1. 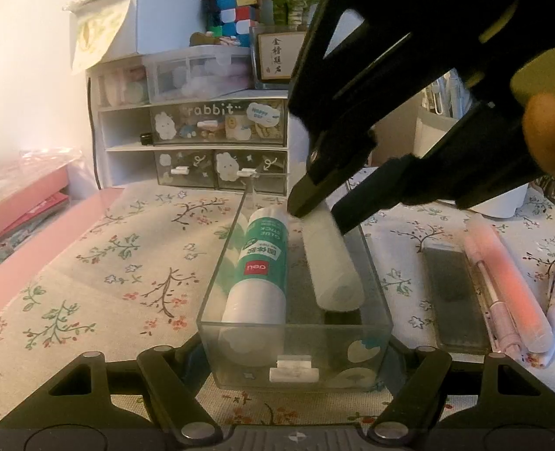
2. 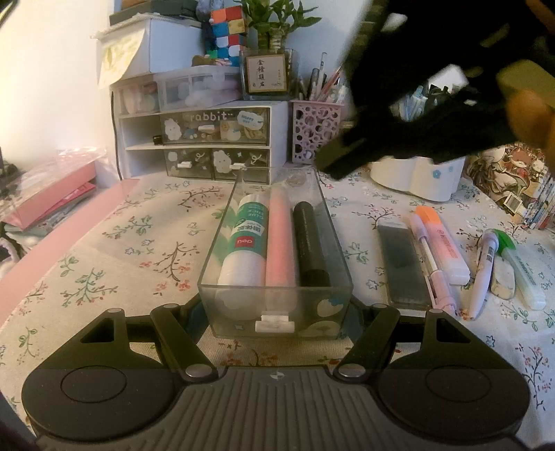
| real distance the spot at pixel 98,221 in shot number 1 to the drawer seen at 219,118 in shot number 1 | 0.148 m. |
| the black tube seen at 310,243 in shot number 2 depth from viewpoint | 0.163 m. |
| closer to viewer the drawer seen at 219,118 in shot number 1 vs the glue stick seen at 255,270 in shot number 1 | The glue stick. |
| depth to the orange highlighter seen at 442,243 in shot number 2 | 0.193 m. |
